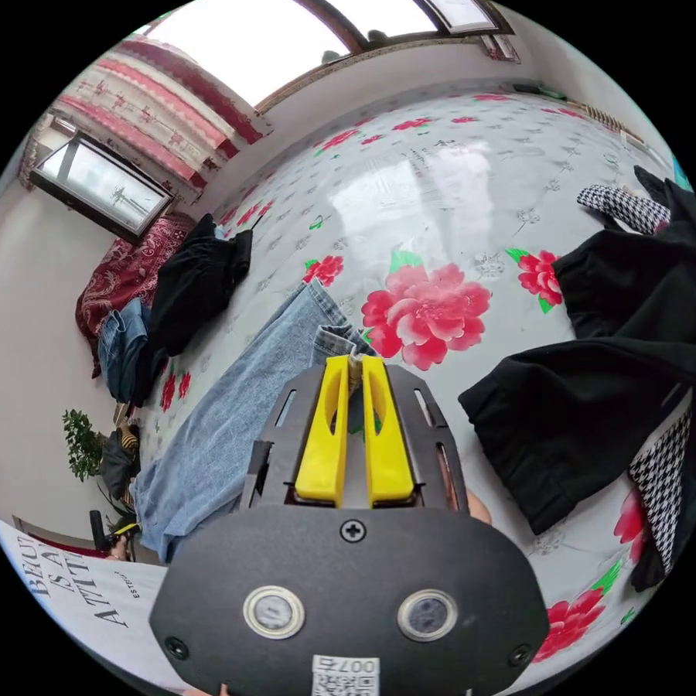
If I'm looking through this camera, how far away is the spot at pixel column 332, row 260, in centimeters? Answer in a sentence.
The spot at pixel column 332, row 260 has a depth from the camera of 32.7 centimeters.
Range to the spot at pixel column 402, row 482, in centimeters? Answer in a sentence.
Along the camera's viewing axis, the spot at pixel column 402, row 482 is 5.7 centimeters out.
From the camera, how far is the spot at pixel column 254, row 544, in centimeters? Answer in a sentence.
The z-distance from the camera to the spot at pixel column 254, row 544 is 3.6 centimeters.
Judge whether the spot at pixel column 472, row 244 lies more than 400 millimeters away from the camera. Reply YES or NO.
NO
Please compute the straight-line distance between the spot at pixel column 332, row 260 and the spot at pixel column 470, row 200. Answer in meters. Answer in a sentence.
The vector from the spot at pixel column 332, row 260 to the spot at pixel column 470, row 200 has a length of 0.229 meters.
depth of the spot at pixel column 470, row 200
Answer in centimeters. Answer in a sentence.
In camera coordinates, the spot at pixel column 470, row 200 has a depth of 24.5 centimeters.
